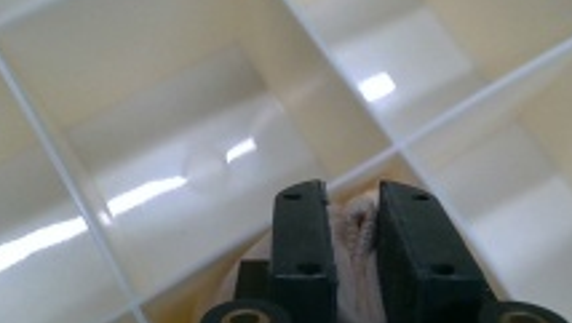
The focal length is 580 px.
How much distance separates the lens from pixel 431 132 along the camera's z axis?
11.6 cm

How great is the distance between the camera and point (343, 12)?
17.7 centimetres

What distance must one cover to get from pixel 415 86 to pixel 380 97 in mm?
11

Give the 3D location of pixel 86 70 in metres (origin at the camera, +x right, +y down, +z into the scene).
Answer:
(-0.048, -0.022, 0.142)

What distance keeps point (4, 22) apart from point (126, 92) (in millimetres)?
45

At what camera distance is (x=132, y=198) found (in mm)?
153

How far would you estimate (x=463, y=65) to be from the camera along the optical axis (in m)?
0.173

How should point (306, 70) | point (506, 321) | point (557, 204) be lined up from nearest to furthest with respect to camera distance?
point (506, 321), point (306, 70), point (557, 204)

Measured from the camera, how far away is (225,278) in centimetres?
9.6

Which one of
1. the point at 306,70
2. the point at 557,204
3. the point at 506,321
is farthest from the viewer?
the point at 557,204

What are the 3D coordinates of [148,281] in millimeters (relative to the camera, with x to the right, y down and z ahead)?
(-35, 31, 145)

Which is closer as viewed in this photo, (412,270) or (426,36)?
(412,270)

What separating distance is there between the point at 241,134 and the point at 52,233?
56 millimetres

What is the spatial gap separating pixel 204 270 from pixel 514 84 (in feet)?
0.251

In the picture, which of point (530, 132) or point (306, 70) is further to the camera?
point (530, 132)

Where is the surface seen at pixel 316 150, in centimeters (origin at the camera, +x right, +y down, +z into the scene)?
(0.8, -0.3, 15.7)

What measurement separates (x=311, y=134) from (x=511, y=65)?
2.29 inches

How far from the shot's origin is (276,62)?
0.149m

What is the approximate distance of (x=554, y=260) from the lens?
0.505ft

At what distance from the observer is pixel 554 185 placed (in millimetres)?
162

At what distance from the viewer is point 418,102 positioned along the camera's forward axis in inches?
6.62

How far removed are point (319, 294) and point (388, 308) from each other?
0.46 inches

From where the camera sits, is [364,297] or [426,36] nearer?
[364,297]
